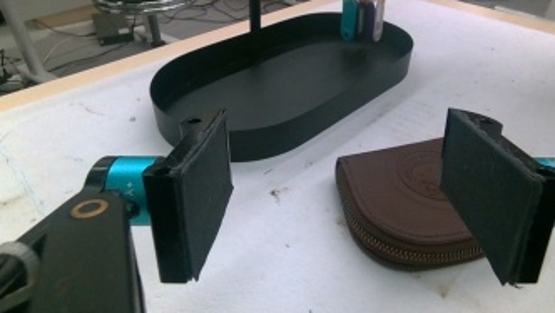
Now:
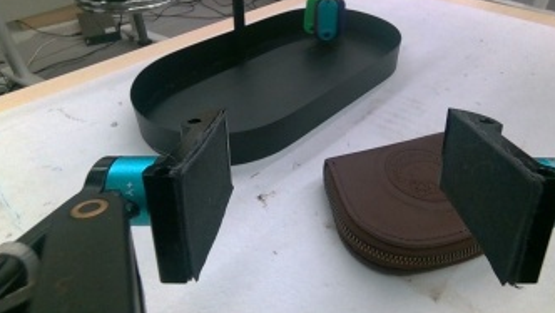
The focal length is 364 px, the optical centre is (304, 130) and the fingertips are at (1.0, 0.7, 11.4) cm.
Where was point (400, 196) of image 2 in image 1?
[411, 195]
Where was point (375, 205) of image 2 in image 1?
[386, 202]
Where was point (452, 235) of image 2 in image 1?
[460, 233]
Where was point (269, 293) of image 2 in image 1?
[282, 284]
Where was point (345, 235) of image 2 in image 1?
[356, 230]
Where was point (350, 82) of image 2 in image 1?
[362, 86]
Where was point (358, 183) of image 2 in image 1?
[370, 181]
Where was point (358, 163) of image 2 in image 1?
[370, 162]
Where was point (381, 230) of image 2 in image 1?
[393, 226]
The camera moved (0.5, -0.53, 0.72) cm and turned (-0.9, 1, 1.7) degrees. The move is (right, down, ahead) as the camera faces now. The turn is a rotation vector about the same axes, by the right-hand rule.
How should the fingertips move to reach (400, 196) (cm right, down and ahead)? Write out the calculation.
Same point in image 1: (411, 195)
Lens distortion: small, but the point shifts too little to triangulate reliably
Depth by eye ≈ 21.1 cm
Right of the camera = (x − centre x) × depth / focal length = (400 − 304) × 21.1 / 364 = 5.6 cm
Down from the camera = (y − centre y) × depth / focal length = (196 − 130) × 21.1 / 364 = 3.8 cm
Offset = (right, down, depth) − fingertips = (5.6, 3.8, 21.1) − (1.0, 0.7, 11.4) = (4.6, 3.1, 9.7) cm
Between the fingers? no
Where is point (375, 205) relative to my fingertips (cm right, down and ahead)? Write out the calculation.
Same point in image 1: (386, 202)
Lens distortion: small
Without the rotation = (386, 202) rotated by (0.9, -1, -1.7) degrees = (381, 193)
Shift in y = 193 − 205 = -12 px
Pixels from centre = 193 − 130 = 63 px
Depth = (focal length × move down − pixels from centre × move ahead) / shift = (364 × (-0.53) − 63 × 0.72) / (-12) = (-192.92 − 45.36) / (-12) = -238.28 / (-12) = 19.9 cm
Right of the camera = (x − centre x) × depth / focal length = (375 − 304) × 19.9 / 364 = 3.9 cm
Down from the camera = (y − centre y) × depth / focal length = (205 − 130) × 19.9 / 364 = 4.1 cm
Offset = (right, down, depth) − fingertips = (3.9, 4.1, 19.9) − (1.0, 0.7, 11.4) = (2.9, 3.4, 8.5) cm
Between the fingers? no
